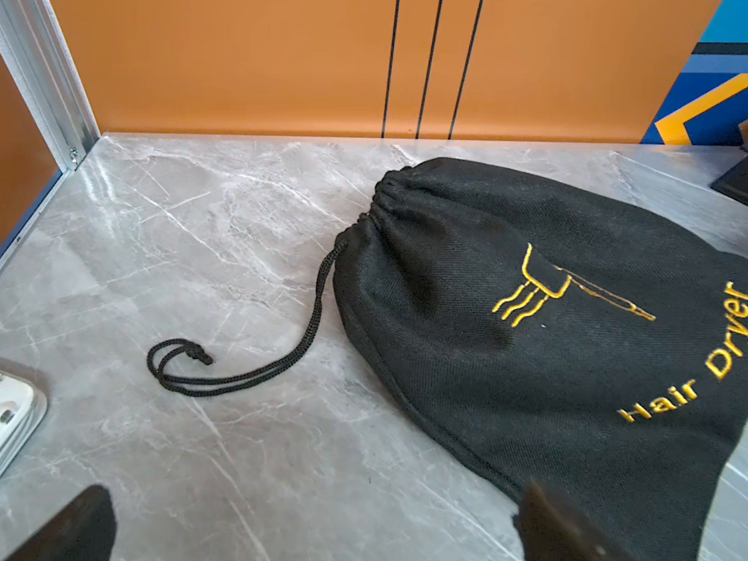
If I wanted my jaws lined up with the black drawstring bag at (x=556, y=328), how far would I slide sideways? Right: 105 mm.
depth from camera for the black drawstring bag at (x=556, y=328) Around 184 mm.
